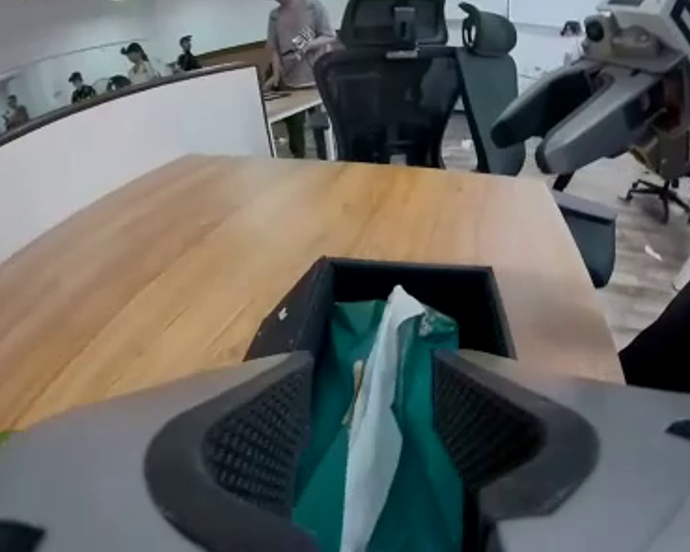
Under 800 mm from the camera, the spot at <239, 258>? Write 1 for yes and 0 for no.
1

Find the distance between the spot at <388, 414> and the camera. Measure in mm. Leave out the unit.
123

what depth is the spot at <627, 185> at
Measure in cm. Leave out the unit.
171.3

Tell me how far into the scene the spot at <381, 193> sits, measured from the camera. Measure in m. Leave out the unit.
0.480

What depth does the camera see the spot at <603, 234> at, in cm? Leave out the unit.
63.7

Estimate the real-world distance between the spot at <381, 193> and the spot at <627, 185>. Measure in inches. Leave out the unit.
109.7

